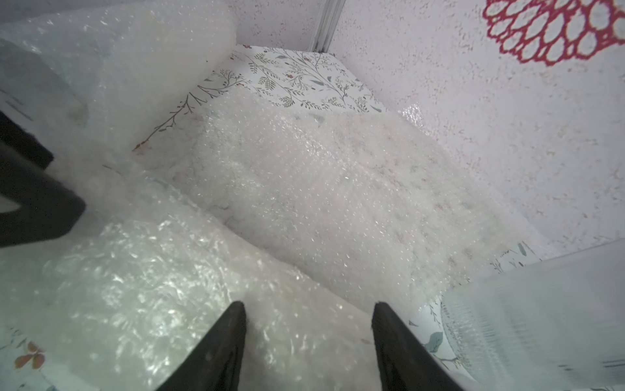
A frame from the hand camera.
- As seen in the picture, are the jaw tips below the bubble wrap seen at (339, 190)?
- Yes.
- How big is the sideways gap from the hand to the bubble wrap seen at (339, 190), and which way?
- Maybe 3.7 cm to the right.
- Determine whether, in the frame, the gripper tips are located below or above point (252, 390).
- In the frame, the gripper tips are above point (252, 390).
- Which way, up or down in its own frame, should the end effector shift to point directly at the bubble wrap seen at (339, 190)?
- It's down in the gripper's frame.
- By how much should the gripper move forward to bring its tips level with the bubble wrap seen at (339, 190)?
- 19.7 cm forward.
